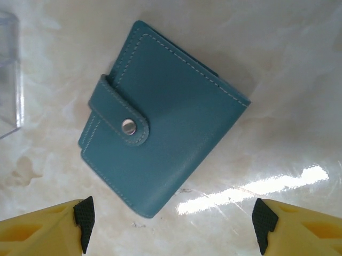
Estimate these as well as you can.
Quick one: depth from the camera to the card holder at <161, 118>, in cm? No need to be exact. 12 centimeters.
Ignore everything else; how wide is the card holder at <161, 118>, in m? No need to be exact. 0.08 meters.
